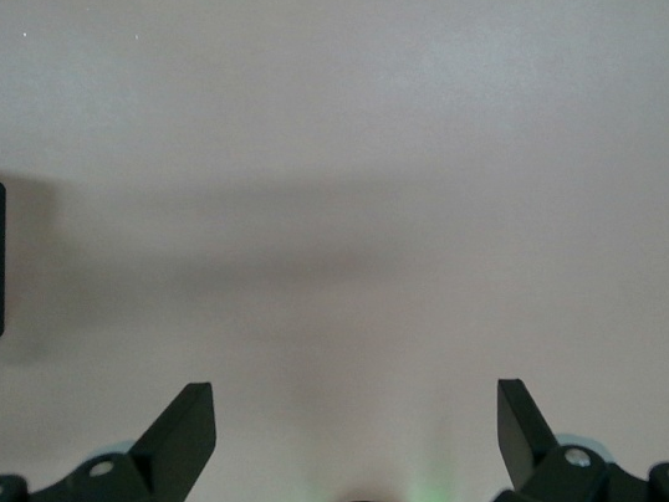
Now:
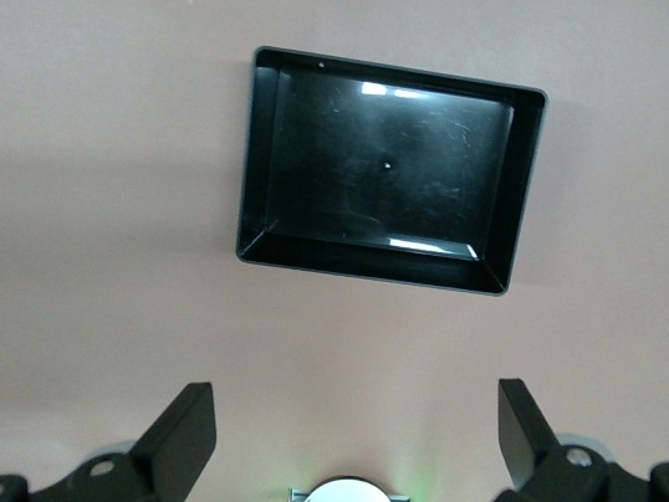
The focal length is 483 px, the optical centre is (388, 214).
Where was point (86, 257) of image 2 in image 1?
[71, 303]
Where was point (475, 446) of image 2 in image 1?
[489, 460]
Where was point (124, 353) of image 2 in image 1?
[121, 395]
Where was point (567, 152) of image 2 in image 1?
[544, 139]
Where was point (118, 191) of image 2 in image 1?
[93, 235]
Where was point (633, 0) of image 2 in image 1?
out of view
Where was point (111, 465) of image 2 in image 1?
on the gripper
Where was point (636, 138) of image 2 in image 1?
[616, 116]
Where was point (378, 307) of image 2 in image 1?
[367, 324]
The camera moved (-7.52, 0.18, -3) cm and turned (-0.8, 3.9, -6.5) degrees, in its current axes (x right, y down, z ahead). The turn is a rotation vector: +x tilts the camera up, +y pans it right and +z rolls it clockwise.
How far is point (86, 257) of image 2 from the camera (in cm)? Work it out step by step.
Same point in image 1: (71, 303)
Lens distortion: small
With the camera's turn undone = (71, 303) rotated by (0.8, -3.9, 6.5) degrees = (14, 260)
Disparity in x = 14 - 86 = -72 px
Pixels from centre = 14 - 388 = -374 px
Depth = (focal length * move right - pixels from centre * move ahead) / disparity = (483 * (-7.52) - (-374) * (-3)) / (-72) = (-3632.16 - 1122) / (-72) = -4754.16 / (-72) = 66.0 cm
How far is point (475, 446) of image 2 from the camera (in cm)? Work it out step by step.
Same point in image 1: (489, 460)
Lens distortion: small
With the camera's turn undone = (489, 460) rotated by (0.8, -3.9, 6.5) degrees = (427, 457)
Disparity in x = 427 - 475 = -48 px
Pixels from centre = 427 - 388 = 39 px
Depth = (focal length * move right - pixels from centre * move ahead) / disparity = (483 * (-7.52) - 39 * (-3)) / (-48) = (-3632.16 - (-117)) / (-48) = -3515.16 / (-48) = 73.2 cm
